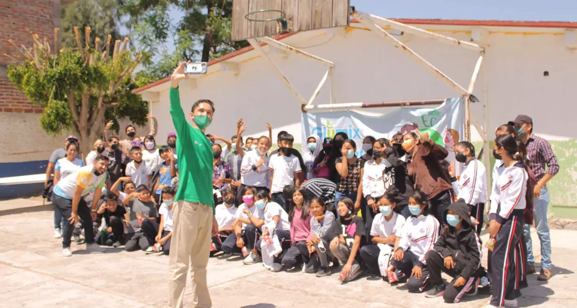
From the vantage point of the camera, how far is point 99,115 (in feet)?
48.0

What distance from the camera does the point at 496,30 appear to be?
8.23 metres

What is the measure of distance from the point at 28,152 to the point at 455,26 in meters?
12.6

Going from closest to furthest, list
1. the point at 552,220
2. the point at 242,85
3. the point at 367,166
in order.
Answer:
the point at 367,166
the point at 552,220
the point at 242,85

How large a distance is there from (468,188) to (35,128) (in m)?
13.6

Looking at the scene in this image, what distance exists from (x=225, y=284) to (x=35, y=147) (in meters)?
11.9

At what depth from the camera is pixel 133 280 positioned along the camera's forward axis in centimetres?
625

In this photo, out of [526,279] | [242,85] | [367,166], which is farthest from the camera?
[242,85]

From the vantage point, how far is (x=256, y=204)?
708 cm

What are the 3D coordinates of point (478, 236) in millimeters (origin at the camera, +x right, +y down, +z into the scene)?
(1888, 818, 5262)

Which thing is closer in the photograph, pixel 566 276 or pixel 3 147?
pixel 566 276

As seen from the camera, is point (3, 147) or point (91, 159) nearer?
point (91, 159)

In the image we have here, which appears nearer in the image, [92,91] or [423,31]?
[423,31]

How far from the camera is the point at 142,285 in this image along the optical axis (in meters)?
6.03

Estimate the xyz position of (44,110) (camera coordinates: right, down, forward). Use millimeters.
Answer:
(-6191, -1096, 13484)

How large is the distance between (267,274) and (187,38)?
15518 mm

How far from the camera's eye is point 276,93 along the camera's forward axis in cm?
1096

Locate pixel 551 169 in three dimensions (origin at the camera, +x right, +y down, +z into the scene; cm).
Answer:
(272, 16, 549)

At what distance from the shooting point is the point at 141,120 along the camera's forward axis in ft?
54.6

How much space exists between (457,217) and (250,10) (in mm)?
4805

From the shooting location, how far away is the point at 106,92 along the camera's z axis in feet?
47.7

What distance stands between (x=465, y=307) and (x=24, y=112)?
46.6ft

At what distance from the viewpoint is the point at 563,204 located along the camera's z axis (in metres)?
8.04
